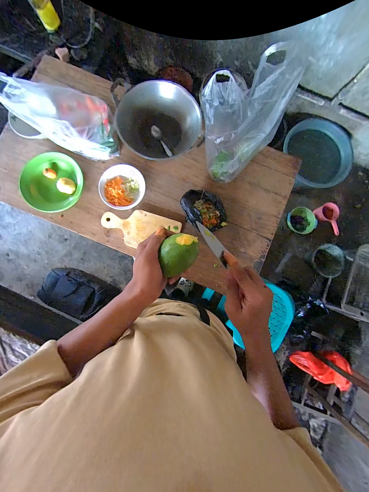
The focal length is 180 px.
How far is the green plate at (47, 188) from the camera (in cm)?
65.6
